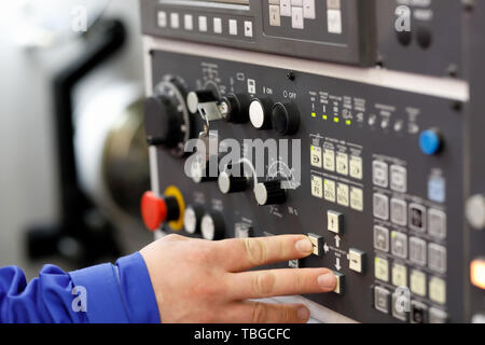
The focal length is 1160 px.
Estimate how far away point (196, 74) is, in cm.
116.5
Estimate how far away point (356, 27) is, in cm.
93.1
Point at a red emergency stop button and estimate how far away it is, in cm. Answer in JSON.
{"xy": [153, 210], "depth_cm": 123.8}
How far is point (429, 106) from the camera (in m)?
0.889
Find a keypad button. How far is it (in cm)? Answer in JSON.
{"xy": [437, 223], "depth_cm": 89.6}
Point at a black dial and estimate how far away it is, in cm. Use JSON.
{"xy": [167, 116], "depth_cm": 117.8}
